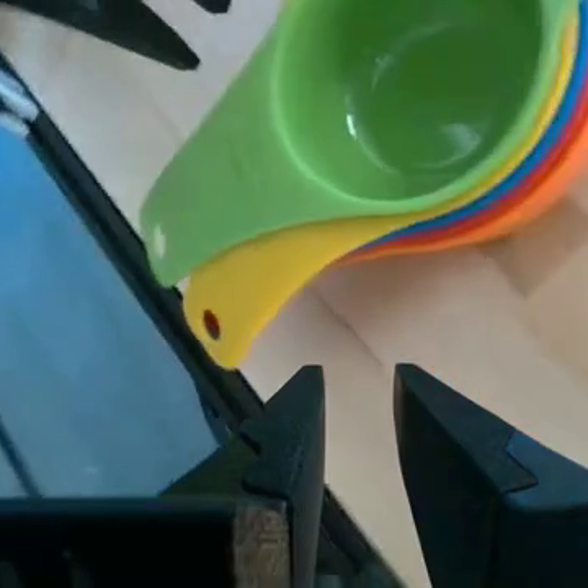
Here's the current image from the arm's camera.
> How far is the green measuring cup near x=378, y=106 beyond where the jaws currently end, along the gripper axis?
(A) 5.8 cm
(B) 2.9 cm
A
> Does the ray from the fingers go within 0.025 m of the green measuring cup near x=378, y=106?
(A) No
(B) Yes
A
